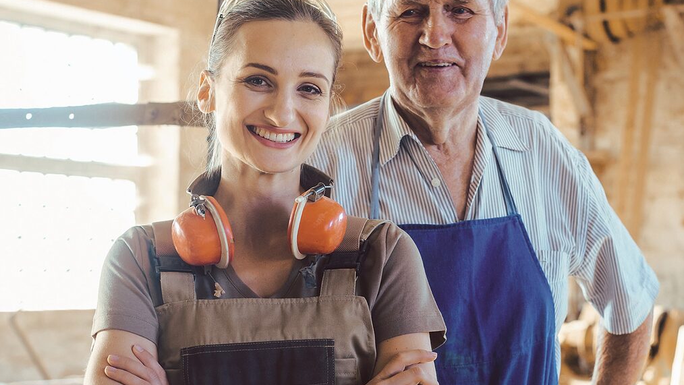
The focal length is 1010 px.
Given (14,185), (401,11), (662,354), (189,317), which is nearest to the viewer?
(189,317)

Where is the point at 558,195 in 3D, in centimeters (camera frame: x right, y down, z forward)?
(49, 1, 224)

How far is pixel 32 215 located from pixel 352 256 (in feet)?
22.4

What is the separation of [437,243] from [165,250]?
608 millimetres

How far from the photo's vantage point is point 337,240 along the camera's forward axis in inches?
60.6

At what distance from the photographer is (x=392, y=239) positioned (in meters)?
1.62

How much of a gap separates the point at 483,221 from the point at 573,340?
161 inches

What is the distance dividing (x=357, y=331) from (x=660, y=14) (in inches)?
249

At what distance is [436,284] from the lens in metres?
1.94

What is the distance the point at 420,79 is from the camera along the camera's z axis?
6.59 feet

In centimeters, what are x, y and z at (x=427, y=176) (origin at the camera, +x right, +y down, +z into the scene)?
(18, -3, 207)

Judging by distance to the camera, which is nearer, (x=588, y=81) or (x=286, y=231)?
(x=286, y=231)

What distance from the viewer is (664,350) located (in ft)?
18.5

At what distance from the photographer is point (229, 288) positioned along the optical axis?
1.57 meters

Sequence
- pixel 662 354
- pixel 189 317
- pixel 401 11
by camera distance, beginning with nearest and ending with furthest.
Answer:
pixel 189 317 < pixel 401 11 < pixel 662 354

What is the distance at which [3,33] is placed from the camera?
794 cm

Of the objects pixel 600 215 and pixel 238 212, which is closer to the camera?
pixel 238 212

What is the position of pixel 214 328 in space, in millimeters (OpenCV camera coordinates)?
(-189, 201, 1500)

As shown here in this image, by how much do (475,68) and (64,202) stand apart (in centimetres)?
665

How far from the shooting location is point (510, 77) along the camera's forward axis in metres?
9.25

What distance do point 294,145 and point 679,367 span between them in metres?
4.12

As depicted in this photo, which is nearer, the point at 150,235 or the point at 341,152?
the point at 150,235

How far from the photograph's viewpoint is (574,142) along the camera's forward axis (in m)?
7.82
